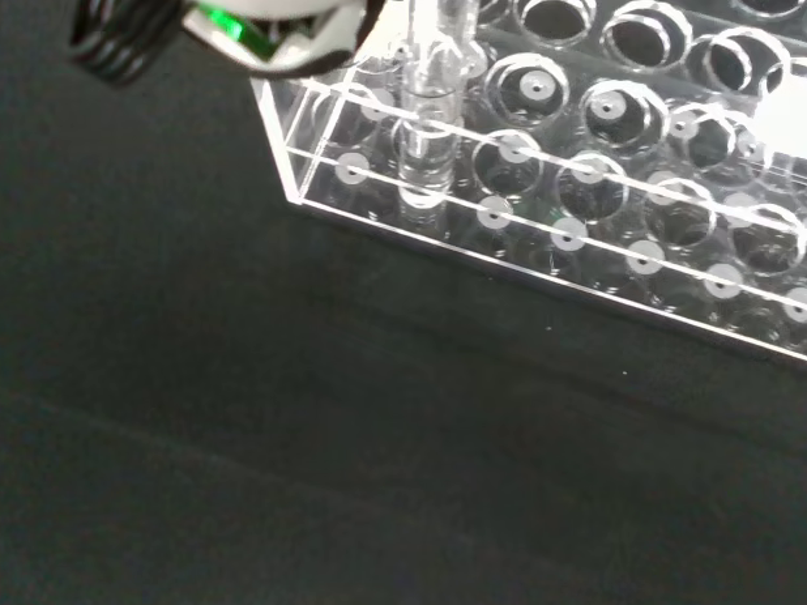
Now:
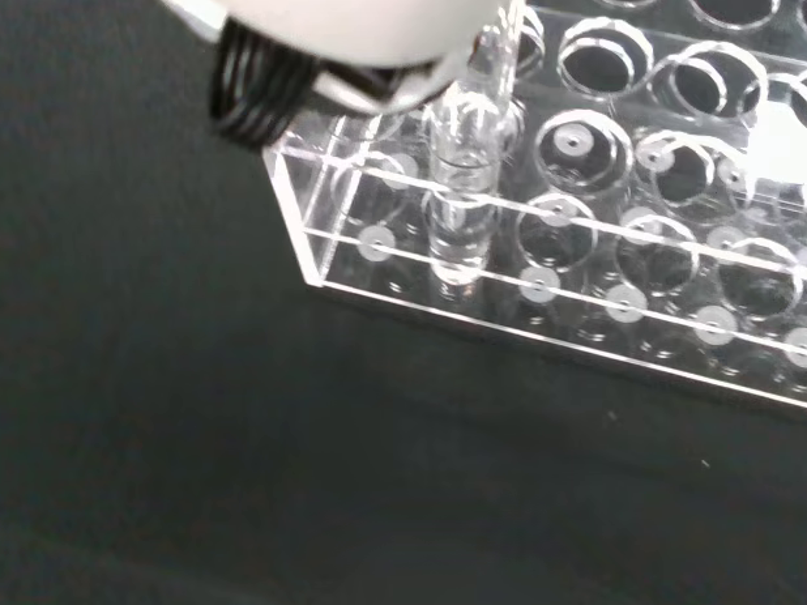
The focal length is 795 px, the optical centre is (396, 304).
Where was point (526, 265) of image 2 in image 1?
[485, 195]
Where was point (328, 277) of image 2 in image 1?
[307, 196]
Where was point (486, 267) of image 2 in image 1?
[447, 192]
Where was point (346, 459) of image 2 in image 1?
[314, 355]
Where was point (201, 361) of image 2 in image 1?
[190, 263]
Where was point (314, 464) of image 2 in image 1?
[285, 358]
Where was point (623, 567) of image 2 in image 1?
[546, 458]
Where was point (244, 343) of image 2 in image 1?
[229, 249]
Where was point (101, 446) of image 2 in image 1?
[98, 331]
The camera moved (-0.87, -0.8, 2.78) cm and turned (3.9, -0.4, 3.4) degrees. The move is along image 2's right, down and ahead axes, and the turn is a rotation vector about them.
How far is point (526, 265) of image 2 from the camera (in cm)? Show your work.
Match in image 1: (485, 195)
Lens distortion: small
With the camera's turn undone = (485, 195) rotated by (-3.9, 0.4, -3.4) degrees = (485, 244)
Parallax in x = 485 - 526 = -41 px
Pixels from centre = 485 - 396 = 89 px
Depth = (focal length * move right - pixels from centre * move ahead) / parallax = (795 * (-0.87) - 89 * 2.78) / (-41) = (-691.65 - 247.42) / (-41) = -939.07 / (-41) = 22.9 cm
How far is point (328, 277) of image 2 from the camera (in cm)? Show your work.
Match in image 1: (307, 196)
Lens distortion: small
With the camera's turn undone = (307, 196) rotated by (-3.9, 0.4, -3.4) degrees = (309, 256)
Parallax in y = 256 - 277 = -21 px
Pixels from centre = 256 - 304 = -48 px
Depth = (focal length * move down - pixels from centre * move ahead) / parallax = (795 * (-0.8) - (-48) * 2.78) / (-21) = (-636 - (-133.44)) / (-21) = -502.56 / (-21) = 23.9 cm
